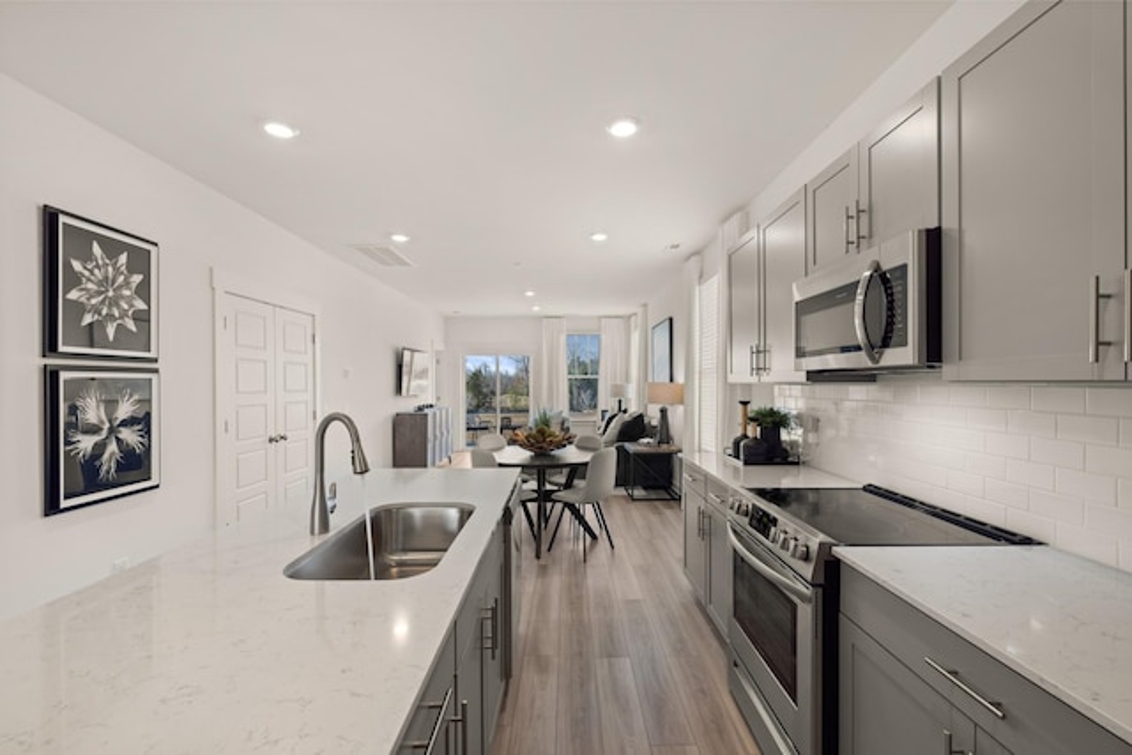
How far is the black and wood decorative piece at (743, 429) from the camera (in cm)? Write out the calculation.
Endpoints: (747, 399), (737, 459)
True span ≈ 35.5 cm
Span in the image = √((747 − 737)² + (459 − 399)²) = 61 px
Focal length ≈ 540 px
Depth = focal length × true span ÷ span in the image = 540 × 35.5 ÷ 61 = 314.3 cm
